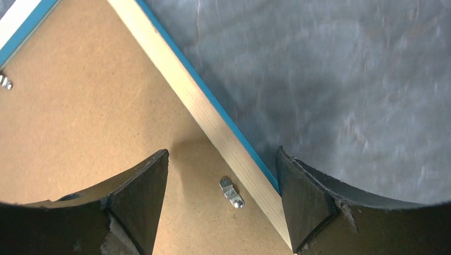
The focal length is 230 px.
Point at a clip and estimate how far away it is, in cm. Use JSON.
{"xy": [232, 193], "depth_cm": 15.8}
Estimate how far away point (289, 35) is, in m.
0.145
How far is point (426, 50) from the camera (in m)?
0.130
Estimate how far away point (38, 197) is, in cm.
19.5
